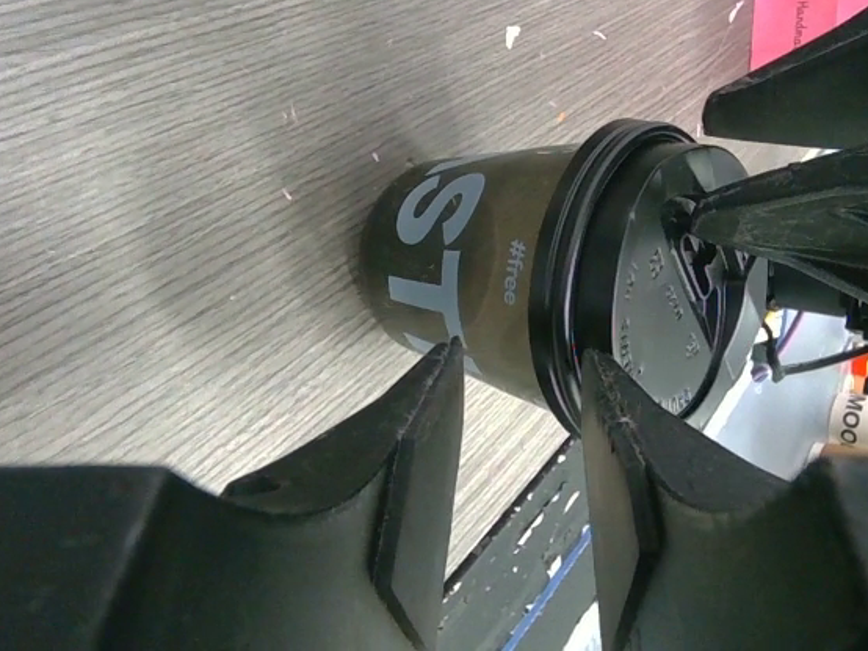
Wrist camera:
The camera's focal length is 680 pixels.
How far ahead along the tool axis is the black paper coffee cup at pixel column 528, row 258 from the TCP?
0.028 m.

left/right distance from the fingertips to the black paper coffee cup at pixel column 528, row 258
0.002 m right.

